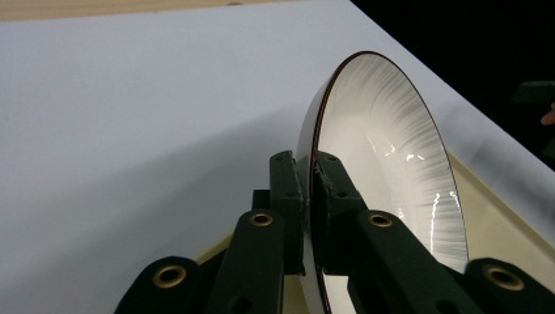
**Is the plate at (392, 157) more than 300 millimeters from where the picture was taken? Yes or no?**
No.

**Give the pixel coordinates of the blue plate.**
Not in the image.

**Please tell me the depth of the spot at (496, 272) as seen from the camera. Give it in mm.**
58 millimeters.

